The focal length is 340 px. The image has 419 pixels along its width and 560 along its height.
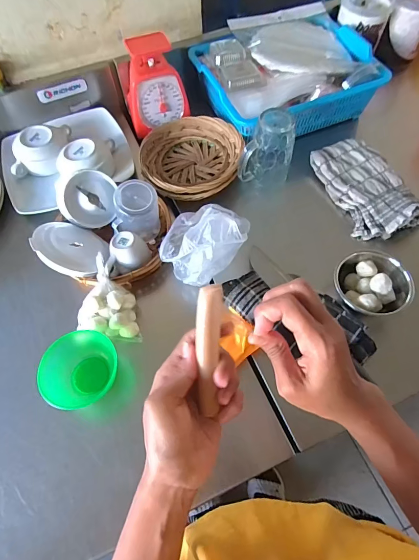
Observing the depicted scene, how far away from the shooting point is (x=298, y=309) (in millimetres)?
241

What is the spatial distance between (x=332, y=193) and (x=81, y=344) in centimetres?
51.5

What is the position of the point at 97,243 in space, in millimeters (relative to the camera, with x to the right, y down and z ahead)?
(-188, -61, 571)

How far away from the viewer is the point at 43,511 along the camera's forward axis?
41.7cm

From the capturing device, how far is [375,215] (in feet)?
1.938

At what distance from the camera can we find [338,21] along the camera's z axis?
789mm

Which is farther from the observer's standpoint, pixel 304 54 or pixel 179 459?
pixel 304 54

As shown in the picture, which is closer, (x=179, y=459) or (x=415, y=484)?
(x=179, y=459)

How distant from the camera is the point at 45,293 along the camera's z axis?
1.846 ft

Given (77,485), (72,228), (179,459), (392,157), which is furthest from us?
(392,157)

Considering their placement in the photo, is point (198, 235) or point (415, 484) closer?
point (415, 484)

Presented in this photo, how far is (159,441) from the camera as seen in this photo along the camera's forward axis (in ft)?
0.782

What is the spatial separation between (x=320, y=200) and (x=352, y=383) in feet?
1.504

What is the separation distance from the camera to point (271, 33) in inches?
28.30

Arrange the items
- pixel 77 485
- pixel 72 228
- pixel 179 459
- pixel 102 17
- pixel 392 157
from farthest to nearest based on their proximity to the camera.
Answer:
1. pixel 392 157
2. pixel 102 17
3. pixel 72 228
4. pixel 77 485
5. pixel 179 459

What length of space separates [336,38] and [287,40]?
0.417 ft

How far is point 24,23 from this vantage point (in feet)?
2.002

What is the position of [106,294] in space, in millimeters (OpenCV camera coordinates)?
(-153, 21, 500)

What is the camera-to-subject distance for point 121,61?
711mm

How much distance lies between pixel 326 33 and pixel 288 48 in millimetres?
128

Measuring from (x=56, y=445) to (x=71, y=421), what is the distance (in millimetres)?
33

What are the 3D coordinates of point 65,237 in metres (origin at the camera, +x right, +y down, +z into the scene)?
(-0.231, -0.067, 0.543)

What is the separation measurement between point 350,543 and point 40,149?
0.733 metres
